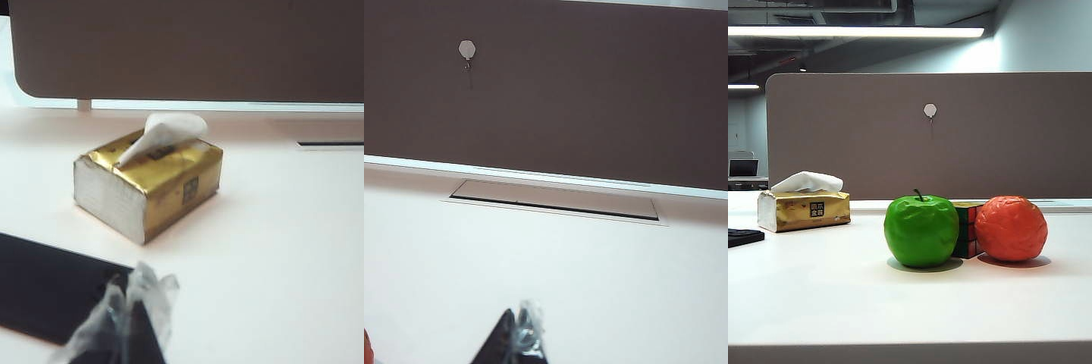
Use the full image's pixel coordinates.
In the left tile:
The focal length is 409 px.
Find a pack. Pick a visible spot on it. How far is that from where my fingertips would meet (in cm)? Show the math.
Where the fingertips would meet: at (125, 312), depth ≈ 9.5 cm
Pack: at (149, 184), depth ≈ 37.5 cm
Forward = object depth - fingertip depth = 37.5 - 9.5 = 28.0 cm
Right of the fingertips ≈ -0.6 cm
Down from the fingertips ≈ -0.5 cm
Straight-line distance = sqrt(forward^2 + right^2 + down^2) = sqrt(28.0^2 + (-0.6)^2 + (-0.5)^2) = 28.0 cm
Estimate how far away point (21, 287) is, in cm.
31.9
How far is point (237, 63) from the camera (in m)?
0.675
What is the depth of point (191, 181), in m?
0.418
